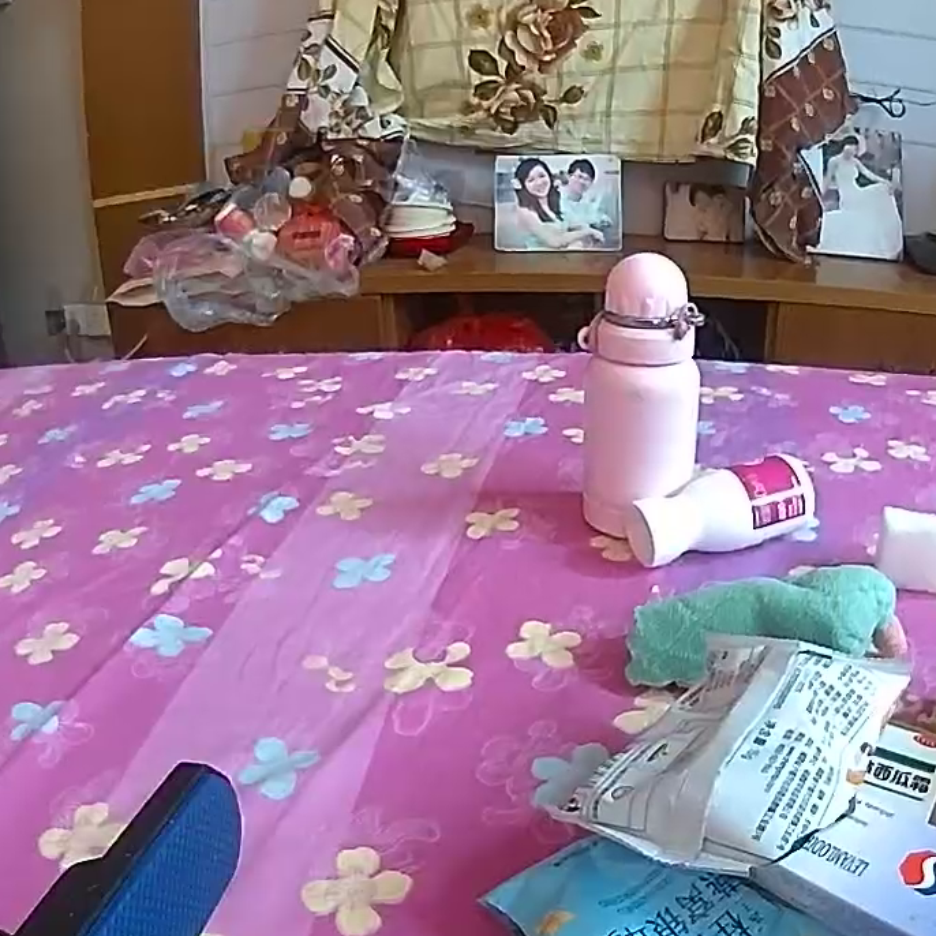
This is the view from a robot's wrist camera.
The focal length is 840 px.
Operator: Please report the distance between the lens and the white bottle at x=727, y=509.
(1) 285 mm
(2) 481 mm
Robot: 2
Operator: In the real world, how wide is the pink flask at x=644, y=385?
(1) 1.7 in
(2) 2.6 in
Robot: 2
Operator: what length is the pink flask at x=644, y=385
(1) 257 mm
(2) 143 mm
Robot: 2
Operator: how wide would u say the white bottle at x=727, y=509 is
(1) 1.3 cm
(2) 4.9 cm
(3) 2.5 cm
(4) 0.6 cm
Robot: 2
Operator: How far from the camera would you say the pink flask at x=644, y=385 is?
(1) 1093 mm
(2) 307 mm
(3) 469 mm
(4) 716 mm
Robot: 3
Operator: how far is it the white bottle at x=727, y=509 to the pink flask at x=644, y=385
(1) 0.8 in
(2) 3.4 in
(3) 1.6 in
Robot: 2
